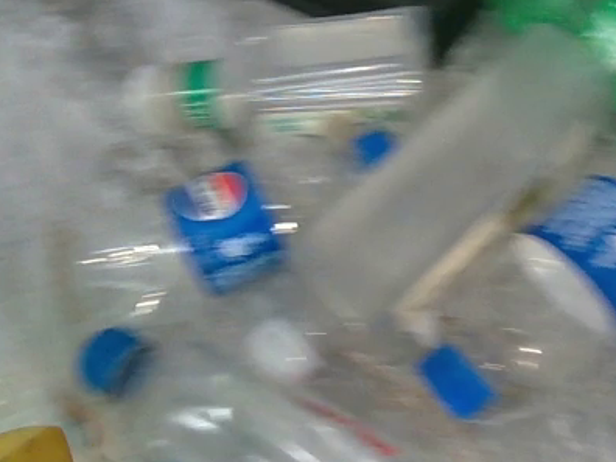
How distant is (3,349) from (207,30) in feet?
0.76

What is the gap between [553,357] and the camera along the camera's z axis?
9.26 inches

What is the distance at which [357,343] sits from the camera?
0.965 feet

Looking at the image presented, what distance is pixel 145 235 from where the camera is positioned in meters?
0.36

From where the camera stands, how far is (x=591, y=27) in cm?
27.3

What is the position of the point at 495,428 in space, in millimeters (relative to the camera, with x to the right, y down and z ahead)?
(82, 87, 261)

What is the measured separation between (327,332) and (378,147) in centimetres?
9.8

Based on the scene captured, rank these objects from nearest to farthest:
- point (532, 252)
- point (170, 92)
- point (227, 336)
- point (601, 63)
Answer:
point (532, 252)
point (601, 63)
point (227, 336)
point (170, 92)

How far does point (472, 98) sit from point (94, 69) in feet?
0.89

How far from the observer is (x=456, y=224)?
0.820ft

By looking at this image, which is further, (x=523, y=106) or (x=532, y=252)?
(x=523, y=106)

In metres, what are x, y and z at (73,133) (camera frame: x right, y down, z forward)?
(-0.150, -0.063, 0.406)

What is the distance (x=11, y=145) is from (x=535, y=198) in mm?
334

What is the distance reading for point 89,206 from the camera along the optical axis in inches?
14.79

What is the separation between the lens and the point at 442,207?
254 millimetres

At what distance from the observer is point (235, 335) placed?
1.028ft

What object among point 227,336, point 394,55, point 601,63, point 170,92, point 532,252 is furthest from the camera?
point 170,92

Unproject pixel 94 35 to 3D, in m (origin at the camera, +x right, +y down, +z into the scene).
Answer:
(-0.150, -0.139, 0.443)

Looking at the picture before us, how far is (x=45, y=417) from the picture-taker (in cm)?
32.1

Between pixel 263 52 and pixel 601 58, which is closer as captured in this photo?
pixel 601 58

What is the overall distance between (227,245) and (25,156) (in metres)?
0.20

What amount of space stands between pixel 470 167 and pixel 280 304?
0.393 feet
